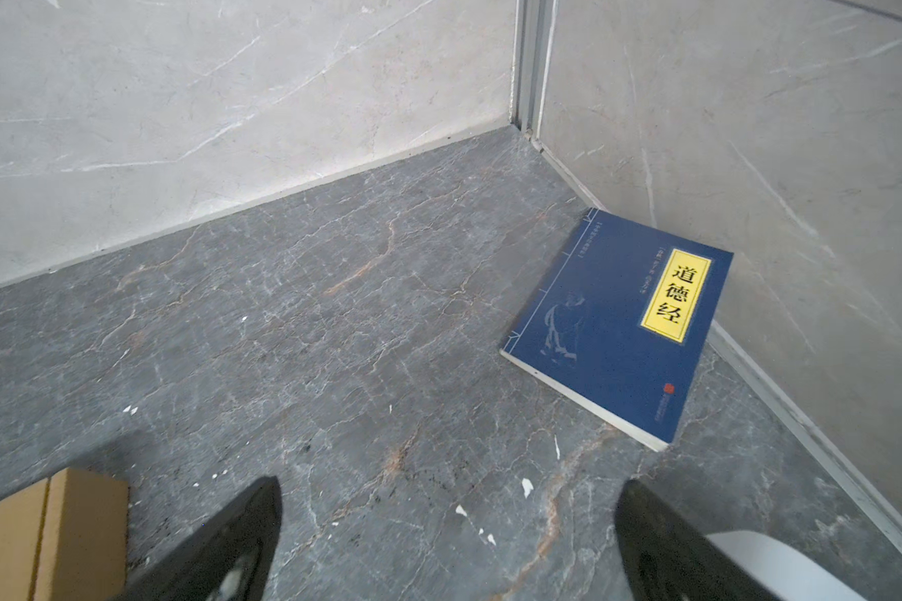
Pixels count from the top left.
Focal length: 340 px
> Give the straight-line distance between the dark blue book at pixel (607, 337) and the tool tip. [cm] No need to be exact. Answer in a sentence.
The separation between the fingertips and the dark blue book at pixel (607, 337) measures 22 centimetres.
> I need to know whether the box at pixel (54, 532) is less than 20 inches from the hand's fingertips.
Yes.
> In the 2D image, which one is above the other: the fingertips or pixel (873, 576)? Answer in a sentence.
In the 2D image, the fingertips are above pixel (873, 576).
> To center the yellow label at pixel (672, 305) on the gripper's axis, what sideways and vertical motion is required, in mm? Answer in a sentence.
To line the gripper up with the yellow label at pixel (672, 305) in its own frame, it should move 188 millimetres to the right and 45 millimetres down.
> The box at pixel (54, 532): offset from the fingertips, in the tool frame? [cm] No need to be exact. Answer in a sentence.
Using the gripper's own axes, the move from the fingertips to the box at pixel (54, 532) is 23 centimetres to the left, 12 centimetres down and 6 centimetres forward.
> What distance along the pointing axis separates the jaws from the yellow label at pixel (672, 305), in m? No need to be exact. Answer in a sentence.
For the fingertips to be even with the yellow label at pixel (672, 305), the arm must advance 0.19 metres.
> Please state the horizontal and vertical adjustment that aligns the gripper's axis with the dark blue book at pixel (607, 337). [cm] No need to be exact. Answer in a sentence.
The in-plane displacement from the gripper axis to the dark blue book at pixel (607, 337) amounts to 13 centimetres to the right and 6 centimetres down.
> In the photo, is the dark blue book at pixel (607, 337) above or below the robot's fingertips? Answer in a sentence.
The dark blue book at pixel (607, 337) appears above the robot's fingertips in the photo.
